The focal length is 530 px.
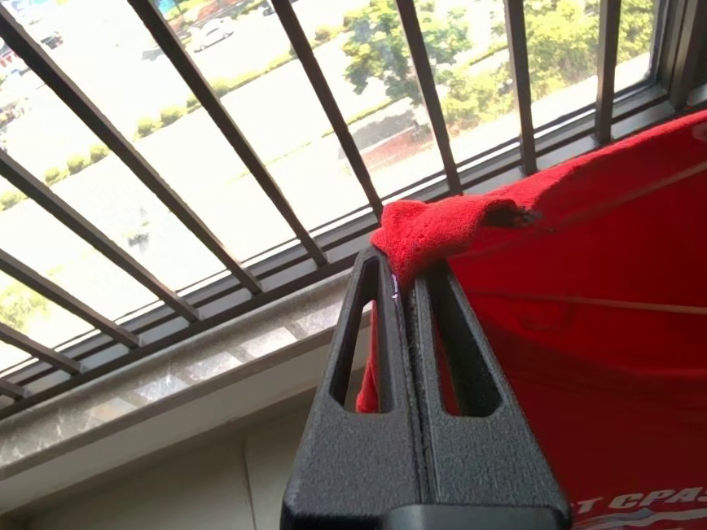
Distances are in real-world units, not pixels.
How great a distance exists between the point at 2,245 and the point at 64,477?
541 millimetres

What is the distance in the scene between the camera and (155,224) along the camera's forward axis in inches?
32.97

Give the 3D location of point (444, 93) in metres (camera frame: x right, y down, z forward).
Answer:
(0.136, -0.257, 0.796)

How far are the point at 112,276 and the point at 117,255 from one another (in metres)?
0.08

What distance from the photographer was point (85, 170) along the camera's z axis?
0.74 metres

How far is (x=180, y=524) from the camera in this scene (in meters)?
1.10

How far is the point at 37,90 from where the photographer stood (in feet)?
2.09

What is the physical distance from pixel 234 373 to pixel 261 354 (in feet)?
0.20

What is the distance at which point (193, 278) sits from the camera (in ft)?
3.15

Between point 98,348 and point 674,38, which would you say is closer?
point 674,38

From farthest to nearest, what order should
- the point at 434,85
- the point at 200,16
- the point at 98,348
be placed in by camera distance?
the point at 98,348 > the point at 434,85 > the point at 200,16

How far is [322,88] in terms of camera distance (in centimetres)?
72.0

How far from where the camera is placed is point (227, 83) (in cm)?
68.6

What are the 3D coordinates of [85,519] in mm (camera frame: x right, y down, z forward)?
(-607, 577, 1176)

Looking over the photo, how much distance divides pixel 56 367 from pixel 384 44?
0.82 m

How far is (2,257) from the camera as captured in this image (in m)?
0.80

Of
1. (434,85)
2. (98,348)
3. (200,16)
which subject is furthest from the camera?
(98,348)

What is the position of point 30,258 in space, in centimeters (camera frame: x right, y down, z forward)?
(-51.5, -1.0, 84.0)

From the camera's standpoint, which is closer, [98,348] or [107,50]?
[107,50]

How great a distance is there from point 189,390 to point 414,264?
909mm

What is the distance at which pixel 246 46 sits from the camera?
66.0 cm

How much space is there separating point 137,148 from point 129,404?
48.8cm

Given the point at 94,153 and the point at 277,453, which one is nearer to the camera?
the point at 94,153
